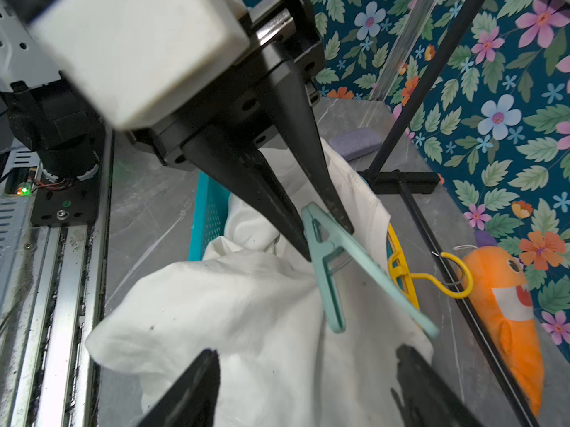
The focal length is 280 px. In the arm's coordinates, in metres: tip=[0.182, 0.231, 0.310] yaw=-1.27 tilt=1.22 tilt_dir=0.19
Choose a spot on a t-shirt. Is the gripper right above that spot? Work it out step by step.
T-shirt: at (234, 328)
Where the gripper would land: (241, 423)
Error right in the picture ≈ -0.016 m
Error up in the picture ≈ 0.053 m
Picture right, in the arm's axes = (cos(yaw), sin(yaw)) = (cos(-1.27), sin(-1.27)) = (0.296, -0.955)
Picture up, in the arm's axes = (-sin(yaw), cos(yaw)) = (0.955, 0.296)
Move = error right * picture right + error up * picture up = -0.016 * (0.296, -0.955) + 0.053 * (0.955, 0.296) = (0.046, 0.031) m
Goal = tip + move = (0.182, 0.231) + (0.046, 0.031) = (0.228, 0.262) m
Length of the move = sqrt(0.046^2 + 0.031^2) = 0.055 m
Lined up (within 0.02 m)? 0.055 >= 0.02, so no
